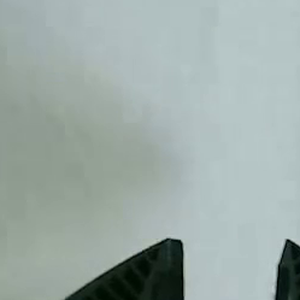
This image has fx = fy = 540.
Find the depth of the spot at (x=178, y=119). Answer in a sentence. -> The photo places the spot at (x=178, y=119) at a depth of 17.4 cm.
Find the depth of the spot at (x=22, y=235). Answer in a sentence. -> The photo places the spot at (x=22, y=235) at a depth of 16.8 cm.
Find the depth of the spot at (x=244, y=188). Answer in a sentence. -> The photo places the spot at (x=244, y=188) at a depth of 17.2 cm.
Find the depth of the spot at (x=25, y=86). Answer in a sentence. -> The photo places the spot at (x=25, y=86) at a depth of 17.3 cm.
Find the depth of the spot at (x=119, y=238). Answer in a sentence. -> The photo places the spot at (x=119, y=238) at a depth of 16.9 cm.
